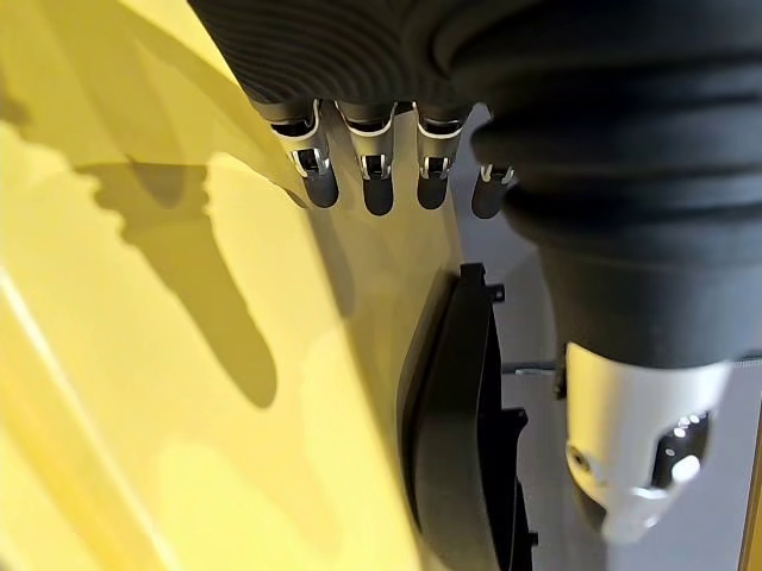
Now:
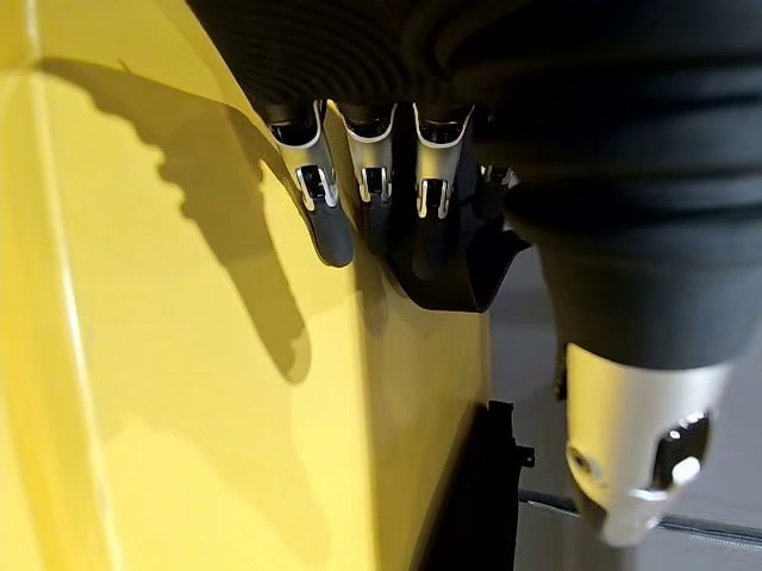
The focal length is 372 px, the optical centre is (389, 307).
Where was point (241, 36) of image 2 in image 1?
on the gripper
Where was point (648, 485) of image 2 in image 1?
on the gripper
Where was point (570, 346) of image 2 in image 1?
on the gripper
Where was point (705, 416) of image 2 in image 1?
on the gripper
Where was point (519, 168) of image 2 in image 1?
on the gripper
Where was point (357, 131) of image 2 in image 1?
on the gripper
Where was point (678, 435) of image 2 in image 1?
on the gripper
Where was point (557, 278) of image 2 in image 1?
on the gripper
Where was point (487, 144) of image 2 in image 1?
on the gripper
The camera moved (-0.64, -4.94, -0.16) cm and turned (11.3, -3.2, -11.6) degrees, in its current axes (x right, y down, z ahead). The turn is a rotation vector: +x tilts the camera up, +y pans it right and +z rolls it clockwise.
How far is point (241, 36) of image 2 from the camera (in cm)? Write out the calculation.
In image 1: it moves with the camera, so can't triangulate
Estimated depth ≈ 6.8 cm
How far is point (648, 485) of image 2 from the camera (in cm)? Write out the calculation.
In image 1: it moves with the camera, so can't triangulate
Estimated depth ≈ 7.0 cm
